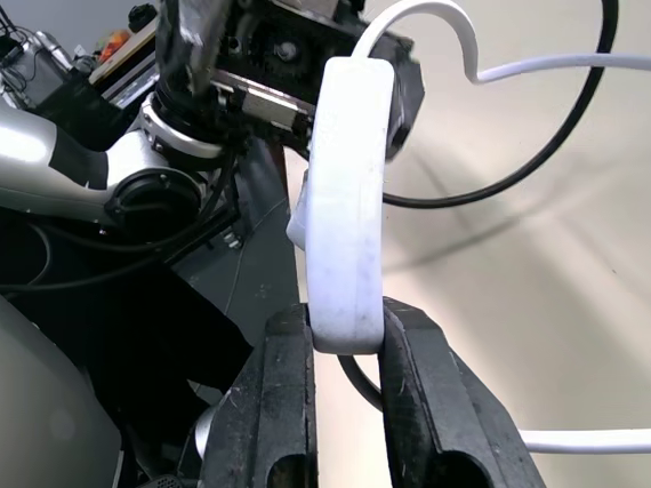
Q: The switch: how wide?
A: 1.4cm
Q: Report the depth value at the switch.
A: 8.3cm
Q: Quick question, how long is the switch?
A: 5.9cm
